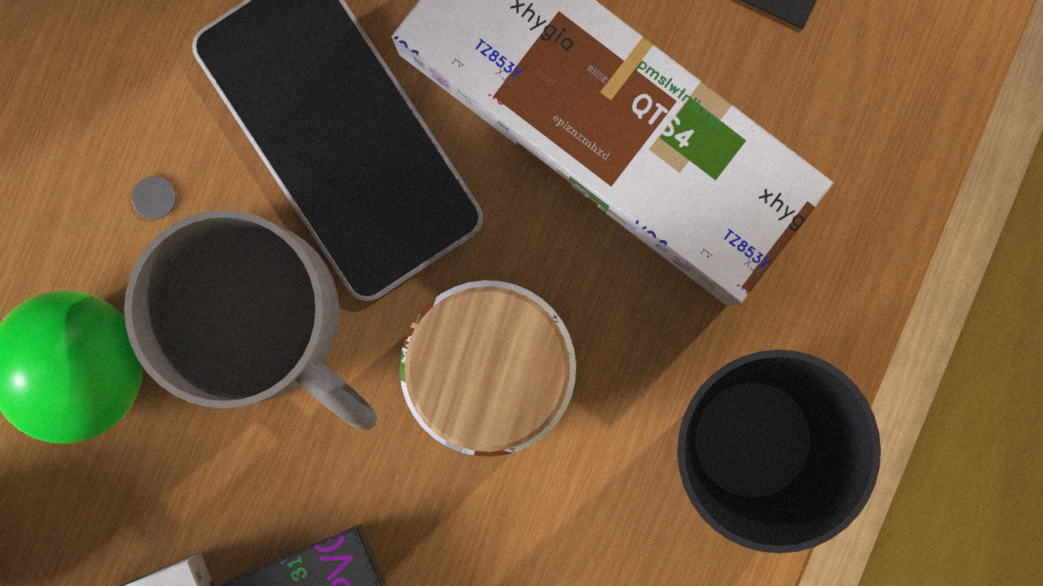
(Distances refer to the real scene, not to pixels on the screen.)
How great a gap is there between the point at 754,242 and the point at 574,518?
0.515ft

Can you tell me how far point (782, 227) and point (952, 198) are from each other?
0.357 feet

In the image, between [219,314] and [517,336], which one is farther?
[219,314]

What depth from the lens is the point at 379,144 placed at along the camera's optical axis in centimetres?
104.7

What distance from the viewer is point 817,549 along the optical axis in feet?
6.51

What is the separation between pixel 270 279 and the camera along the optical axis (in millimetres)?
1050

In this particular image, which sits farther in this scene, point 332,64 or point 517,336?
point 332,64

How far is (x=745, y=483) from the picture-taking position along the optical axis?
1048 mm

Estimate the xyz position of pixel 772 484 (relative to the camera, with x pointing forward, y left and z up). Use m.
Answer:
(1.048, -0.112, -0.086)

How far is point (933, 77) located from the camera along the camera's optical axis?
3.464 ft

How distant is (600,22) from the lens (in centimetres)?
98.9

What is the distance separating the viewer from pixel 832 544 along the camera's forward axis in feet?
6.51

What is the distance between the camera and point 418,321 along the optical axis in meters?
0.93

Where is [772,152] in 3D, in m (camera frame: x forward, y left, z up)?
(0.988, -0.105, 0.059)

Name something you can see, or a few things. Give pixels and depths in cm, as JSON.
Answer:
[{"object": "jar", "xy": [487, 368], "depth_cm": 90.8}, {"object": "cup", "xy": [779, 451], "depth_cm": 104.8}]

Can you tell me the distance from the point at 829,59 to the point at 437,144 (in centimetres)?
18.0

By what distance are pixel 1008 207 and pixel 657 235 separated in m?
1.07
